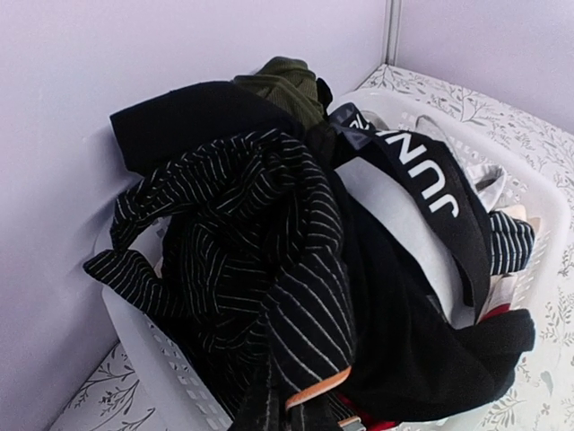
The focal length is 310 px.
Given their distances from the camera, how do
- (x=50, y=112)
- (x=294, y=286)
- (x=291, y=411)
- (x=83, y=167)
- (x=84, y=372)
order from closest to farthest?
(x=291, y=411) < (x=294, y=286) < (x=50, y=112) < (x=83, y=167) < (x=84, y=372)

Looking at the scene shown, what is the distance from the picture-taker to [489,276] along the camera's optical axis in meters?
0.14

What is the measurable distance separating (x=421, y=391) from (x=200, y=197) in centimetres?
15.4

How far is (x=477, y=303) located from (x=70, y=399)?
1.119 ft

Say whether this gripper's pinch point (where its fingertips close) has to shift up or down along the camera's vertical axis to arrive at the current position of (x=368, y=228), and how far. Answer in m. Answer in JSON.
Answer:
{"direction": "up", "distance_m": 0.043}

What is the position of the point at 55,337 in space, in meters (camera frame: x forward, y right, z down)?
(0.183, -0.184, 0.101)

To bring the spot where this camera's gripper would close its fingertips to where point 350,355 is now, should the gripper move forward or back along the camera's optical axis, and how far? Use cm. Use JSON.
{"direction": "back", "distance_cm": 1.9}

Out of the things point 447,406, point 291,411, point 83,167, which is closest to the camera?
point 291,411

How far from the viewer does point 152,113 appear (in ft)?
0.52

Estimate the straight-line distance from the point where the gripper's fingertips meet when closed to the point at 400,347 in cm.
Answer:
5.3

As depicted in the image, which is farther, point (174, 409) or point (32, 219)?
point (32, 219)

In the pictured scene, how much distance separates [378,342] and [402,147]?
96 millimetres

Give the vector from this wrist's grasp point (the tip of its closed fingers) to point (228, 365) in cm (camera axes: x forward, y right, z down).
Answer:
(6.6, -3.3, 3.8)

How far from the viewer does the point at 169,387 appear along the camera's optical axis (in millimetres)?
132

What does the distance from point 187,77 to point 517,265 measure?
0.30 metres

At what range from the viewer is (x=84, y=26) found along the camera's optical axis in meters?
0.13

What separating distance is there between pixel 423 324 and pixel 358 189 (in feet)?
0.26

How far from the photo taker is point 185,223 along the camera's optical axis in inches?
7.37

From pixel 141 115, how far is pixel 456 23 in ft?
2.27

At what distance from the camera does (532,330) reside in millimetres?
104

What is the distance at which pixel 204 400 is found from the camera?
14.5 centimetres

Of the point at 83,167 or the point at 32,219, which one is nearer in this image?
the point at 32,219

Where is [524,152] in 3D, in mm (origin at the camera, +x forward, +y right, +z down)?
(413, 417, -103)

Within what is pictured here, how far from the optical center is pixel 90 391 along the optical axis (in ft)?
0.70

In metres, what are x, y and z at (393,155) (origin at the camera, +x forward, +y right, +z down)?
(0.148, 0.056, -0.028)

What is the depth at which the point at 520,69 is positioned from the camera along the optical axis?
48.8cm
